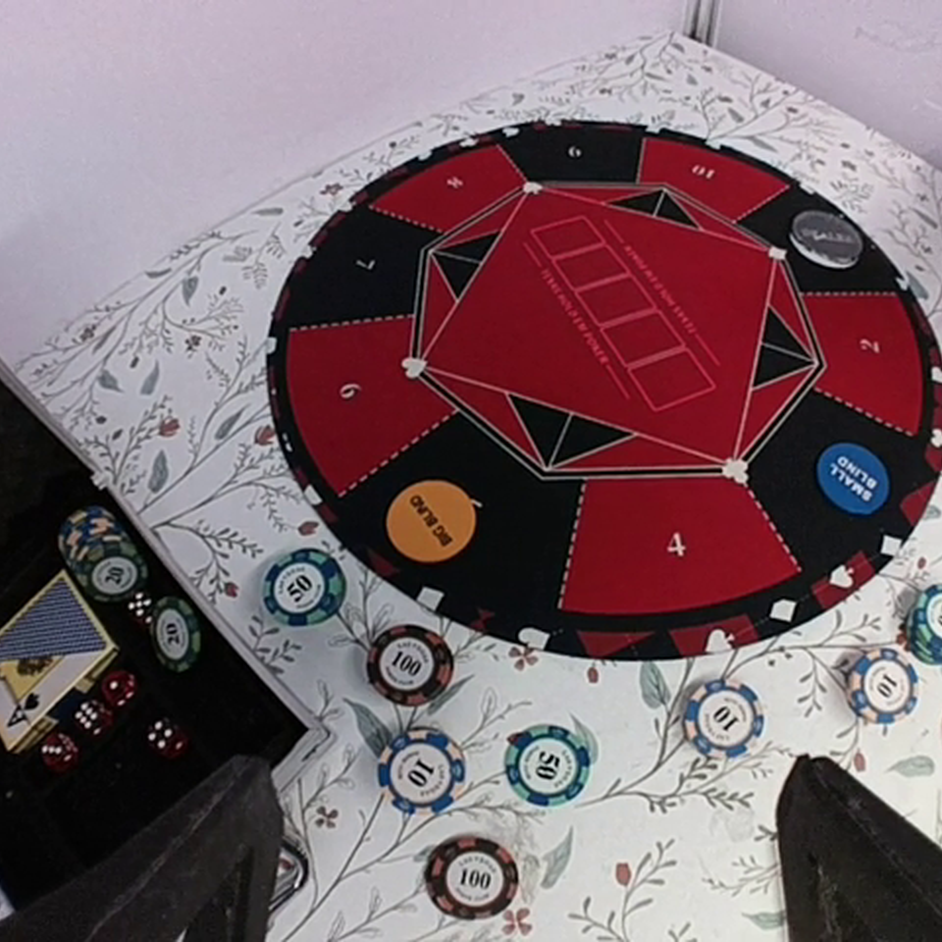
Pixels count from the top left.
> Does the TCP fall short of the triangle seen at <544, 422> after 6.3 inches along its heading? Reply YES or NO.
YES
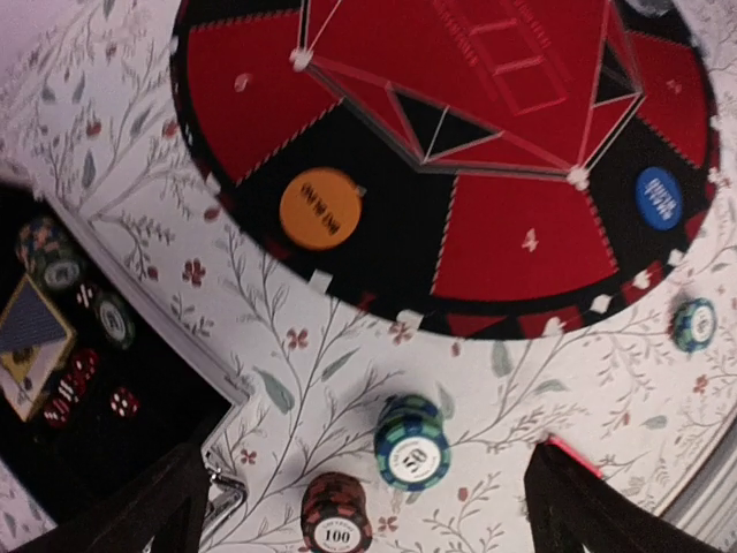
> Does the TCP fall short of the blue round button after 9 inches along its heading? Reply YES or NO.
NO
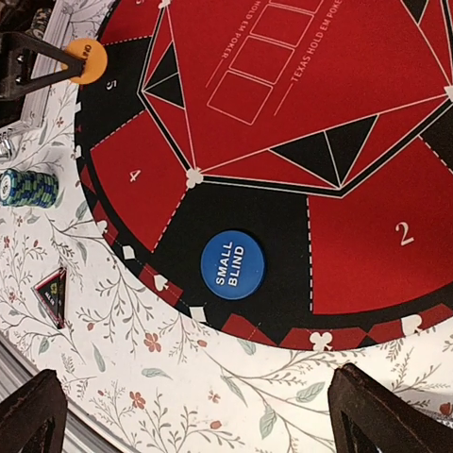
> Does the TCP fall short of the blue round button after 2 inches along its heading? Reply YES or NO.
YES
